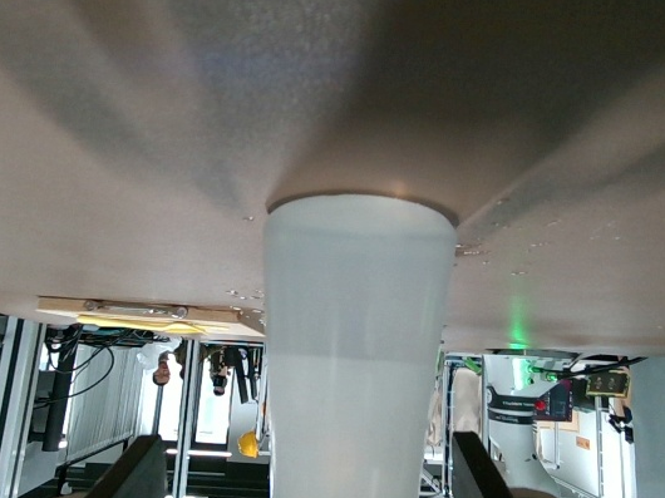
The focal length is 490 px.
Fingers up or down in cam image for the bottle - Up.
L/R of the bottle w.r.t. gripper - Right.
